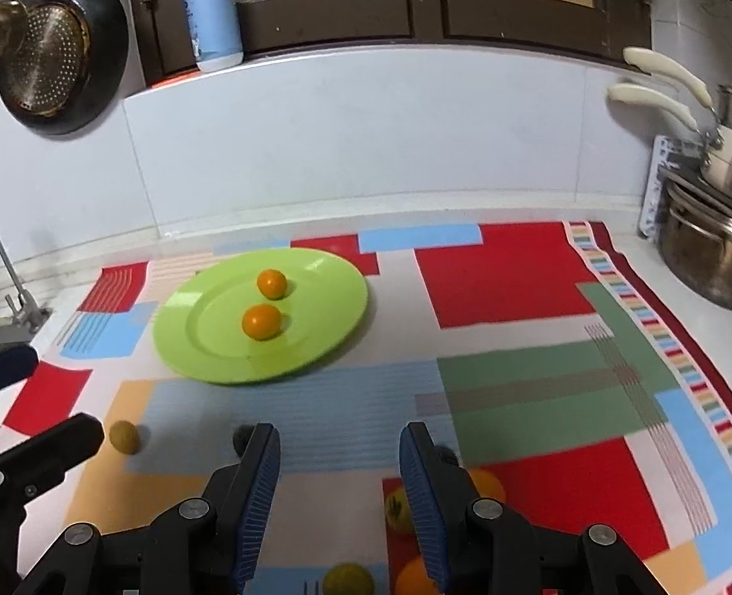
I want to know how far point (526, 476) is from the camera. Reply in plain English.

The depth is 0.230 metres.

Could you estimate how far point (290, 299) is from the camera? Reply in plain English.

0.408 metres, roughly.

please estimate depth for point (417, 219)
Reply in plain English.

Somewhere near 0.495 metres.

